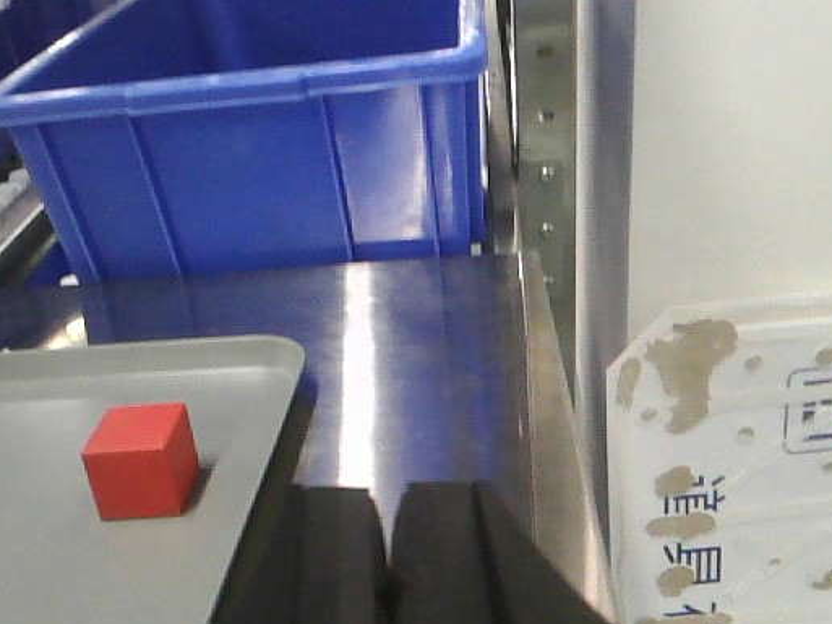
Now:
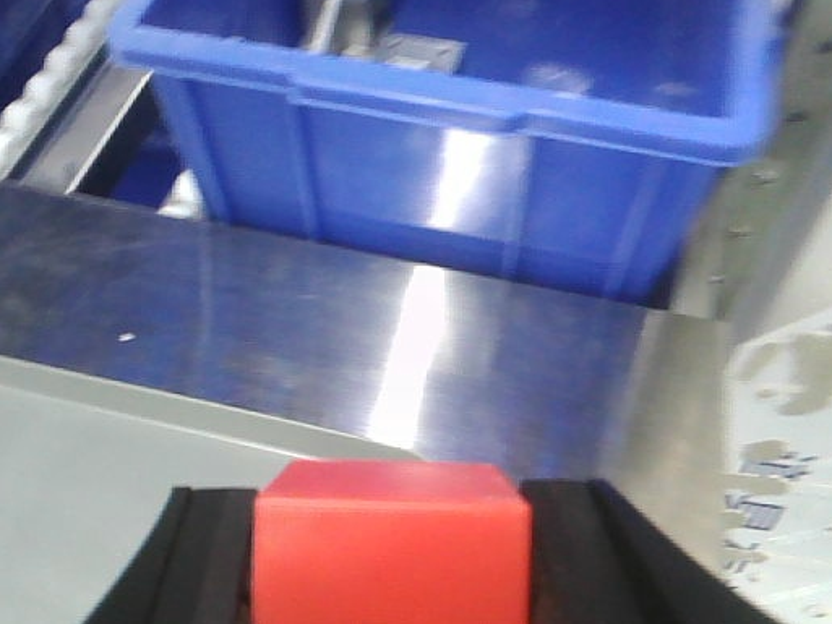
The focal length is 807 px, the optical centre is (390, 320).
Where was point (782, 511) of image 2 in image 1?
[720, 552]
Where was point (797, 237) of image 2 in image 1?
[615, 257]
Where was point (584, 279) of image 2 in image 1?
[409, 244]
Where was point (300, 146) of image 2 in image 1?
[147, 174]
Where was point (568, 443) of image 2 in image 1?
[405, 327]
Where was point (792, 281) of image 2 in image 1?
[624, 291]
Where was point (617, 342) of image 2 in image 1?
[441, 272]
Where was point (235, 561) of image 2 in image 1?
on the gripper
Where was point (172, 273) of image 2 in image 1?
[49, 307]
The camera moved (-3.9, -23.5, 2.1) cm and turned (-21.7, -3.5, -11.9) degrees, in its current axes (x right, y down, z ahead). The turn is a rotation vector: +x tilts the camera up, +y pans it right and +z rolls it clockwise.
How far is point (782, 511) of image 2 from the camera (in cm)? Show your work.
Same point in image 1: (720, 552)
Lens distortion: small
With the camera's turn undone = (720, 552) rotated by (21.7, 3.5, 11.9) degrees = (738, 310)
Shift in y = 310 - 511 = -201 px
Pixels from centre = 310 - 320 = -10 px
Depth = (focal length * move down - pixels from centre * move ahead) / shift = (807 * (-23.5) - (-10) * 2.1) / (-201) = (-18964.5 - (-21)) / (-201) = -18943.5 / (-201) = 94.2 cm
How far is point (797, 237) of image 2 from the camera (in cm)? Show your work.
Same point in image 1: (615, 257)
Lens distortion: small
With the camera's turn undone = (615, 257) rotated by (21.7, 3.5, 11.9) degrees = (738, -16)
Shift in y = -16 - 237 = -253 px
Pixels from centre = -16 - 320 = -336 px
Depth = (focal length * move down - pixels from centre * move ahead) / shift = (807 * (-23.5) - (-336) * 2.1) / (-253) = (-18964.5 - (-705.6)) / (-253) = -18258.9 / (-253) = 72.2 cm
